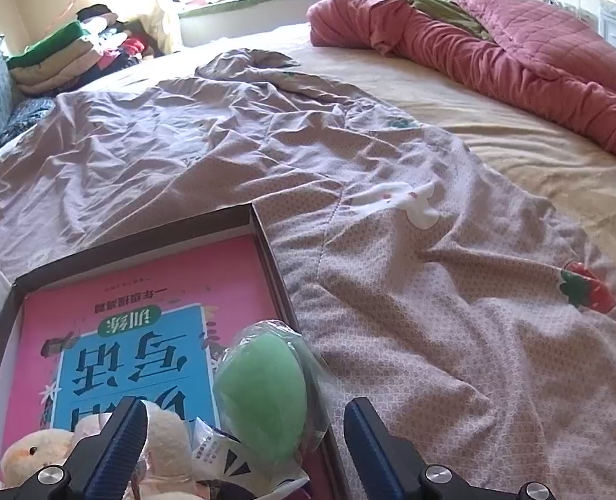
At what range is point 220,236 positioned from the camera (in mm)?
282

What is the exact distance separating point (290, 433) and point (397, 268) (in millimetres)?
130

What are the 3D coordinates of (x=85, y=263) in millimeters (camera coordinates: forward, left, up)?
(259, 183, -6)

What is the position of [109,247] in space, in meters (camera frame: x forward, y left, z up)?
(0.259, 0.158, 0.006)

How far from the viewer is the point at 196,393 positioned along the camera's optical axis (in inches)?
7.26

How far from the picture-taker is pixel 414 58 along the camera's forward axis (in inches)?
29.85

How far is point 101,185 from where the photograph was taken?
43.8 centimetres

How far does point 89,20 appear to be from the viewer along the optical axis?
161.5 cm

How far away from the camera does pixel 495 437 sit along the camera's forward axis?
146mm

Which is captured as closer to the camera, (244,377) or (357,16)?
(244,377)

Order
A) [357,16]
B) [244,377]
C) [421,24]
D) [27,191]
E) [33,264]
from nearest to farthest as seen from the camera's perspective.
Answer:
[244,377] → [33,264] → [27,191] → [421,24] → [357,16]

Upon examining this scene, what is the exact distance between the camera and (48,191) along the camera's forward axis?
17.11 inches

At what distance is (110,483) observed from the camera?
0.065 meters

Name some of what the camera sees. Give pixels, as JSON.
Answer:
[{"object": "rumpled red quilt", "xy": [547, 54]}]

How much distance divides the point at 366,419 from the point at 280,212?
235 mm

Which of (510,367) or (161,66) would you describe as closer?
(510,367)

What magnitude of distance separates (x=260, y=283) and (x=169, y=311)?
67 mm

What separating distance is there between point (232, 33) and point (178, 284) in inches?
110.29
